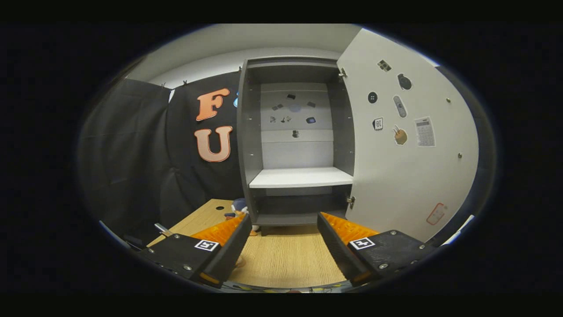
Q: Estimate the distance from the camera to the point at 246,71. [inches] Round it. Say it as you would aloud.
A: Seventeen inches
Q: Seen from the camera, which is farther off, the point at 271,256 or the point at 324,138?
A: The point at 324,138
Q: Need the farther of the point at 203,141 and the point at 217,246 from the camera.
A: The point at 203,141
